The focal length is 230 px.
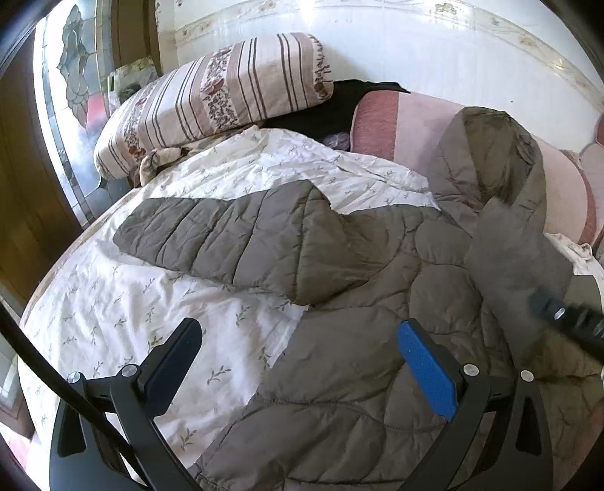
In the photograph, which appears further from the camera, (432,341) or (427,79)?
(427,79)

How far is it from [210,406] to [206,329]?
3.24 inches

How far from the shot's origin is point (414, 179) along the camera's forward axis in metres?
0.43

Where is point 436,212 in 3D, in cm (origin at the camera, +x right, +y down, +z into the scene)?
(22.1, -6.6, 32.9)

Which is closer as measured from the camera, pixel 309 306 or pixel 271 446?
pixel 271 446

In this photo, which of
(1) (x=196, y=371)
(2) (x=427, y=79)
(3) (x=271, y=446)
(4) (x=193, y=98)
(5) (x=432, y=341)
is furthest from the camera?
(2) (x=427, y=79)

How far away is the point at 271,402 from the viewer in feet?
0.47

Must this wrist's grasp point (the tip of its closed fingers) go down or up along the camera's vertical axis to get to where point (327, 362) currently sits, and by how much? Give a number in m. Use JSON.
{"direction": "down", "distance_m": 0.050}

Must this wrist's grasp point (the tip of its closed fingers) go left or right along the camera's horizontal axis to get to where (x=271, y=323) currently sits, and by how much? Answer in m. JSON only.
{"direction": "left", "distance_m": 0.029}

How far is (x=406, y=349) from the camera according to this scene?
0.312ft

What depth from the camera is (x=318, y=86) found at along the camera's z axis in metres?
0.42

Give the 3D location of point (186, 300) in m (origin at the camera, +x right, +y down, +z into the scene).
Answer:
(-0.131, 0.055, 0.240)

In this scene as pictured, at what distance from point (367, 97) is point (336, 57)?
0.793 feet

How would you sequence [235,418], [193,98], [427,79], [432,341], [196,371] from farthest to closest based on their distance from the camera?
[427,79] → [193,98] → [196,371] → [235,418] → [432,341]

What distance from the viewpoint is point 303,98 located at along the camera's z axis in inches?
17.93

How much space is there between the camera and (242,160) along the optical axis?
1.599 feet

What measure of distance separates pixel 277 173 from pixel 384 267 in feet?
0.97

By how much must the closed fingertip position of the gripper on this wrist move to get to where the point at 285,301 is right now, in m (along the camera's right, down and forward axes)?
(-0.016, 0.018, 0.119)

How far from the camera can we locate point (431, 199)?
0.40 m

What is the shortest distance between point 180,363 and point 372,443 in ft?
0.46

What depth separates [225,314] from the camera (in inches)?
9.12

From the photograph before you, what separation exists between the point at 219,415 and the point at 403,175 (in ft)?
1.64

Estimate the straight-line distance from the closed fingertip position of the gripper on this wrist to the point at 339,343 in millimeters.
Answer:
70

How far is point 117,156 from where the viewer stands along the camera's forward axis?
48.9cm

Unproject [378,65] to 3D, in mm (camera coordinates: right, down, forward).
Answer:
(238, -579, 514)

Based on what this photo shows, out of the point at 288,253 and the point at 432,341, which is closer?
the point at 432,341

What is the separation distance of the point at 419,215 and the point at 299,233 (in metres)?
0.20
